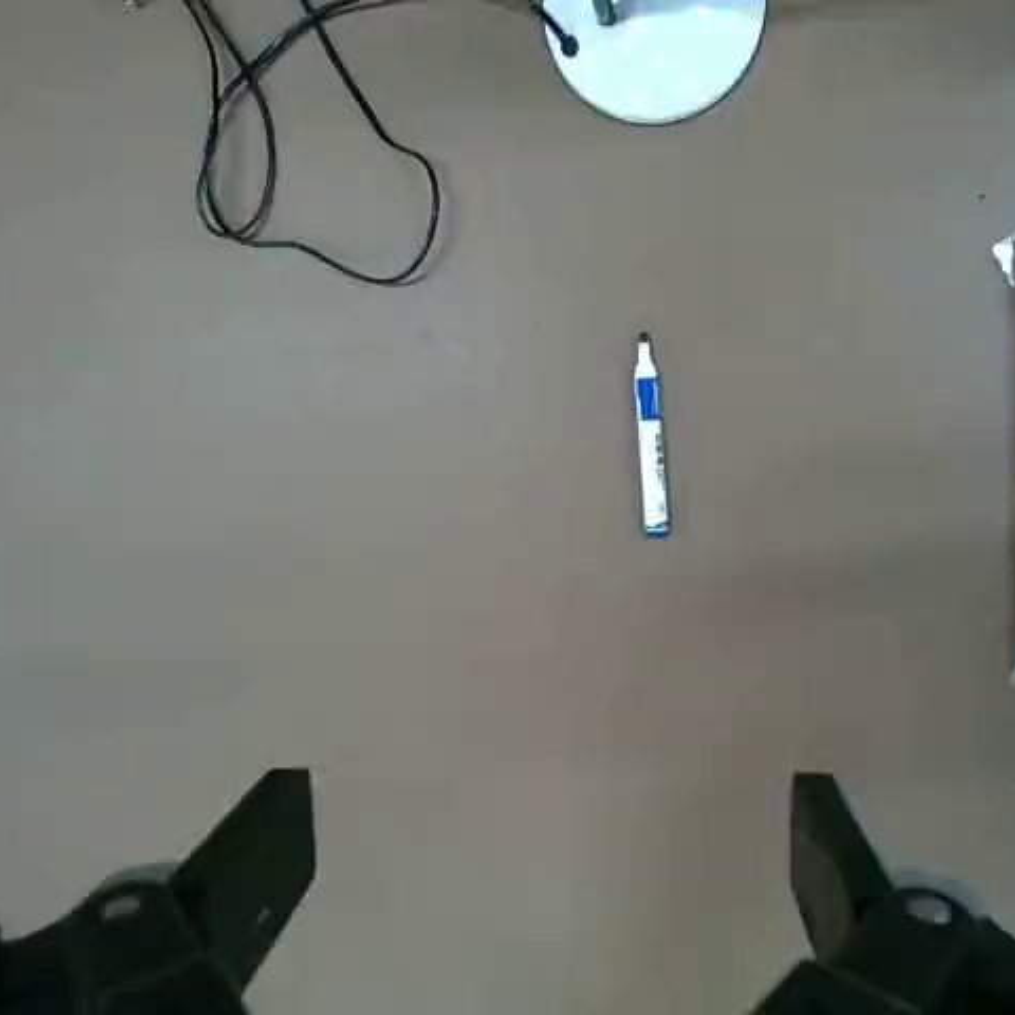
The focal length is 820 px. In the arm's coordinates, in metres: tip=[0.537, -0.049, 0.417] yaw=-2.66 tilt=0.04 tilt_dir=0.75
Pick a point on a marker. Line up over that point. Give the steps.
Marker: at (650, 438)
Spot straight below the gripper: (620, 510)
Gap right in the picture: about 0.020 m
Gap up in the picture: about 0.049 m
Picture right, in the arm's axes = (cos(yaw), sin(yaw)) = (cos(-2.66), sin(-2.66)) = (-0.886, -0.463)
Picture up, in the arm's axes = (-sin(yaw), cos(yaw)) = (0.463, -0.886)
Move = gap right * picture right + gap up * picture up = 0.020 * (-0.886, -0.463) + 0.049 * (0.463, -0.886) = (0.005, -0.053) m
Target = tip + move = (0.537, -0.049) + (0.005, -0.053) = (0.542, -0.102) m
Length of the move = sqrt(0.005^2 + (-0.053)^2) = 0.053 m
Already lined up (within 0.02 m)? 0.053 >= 0.02, so no
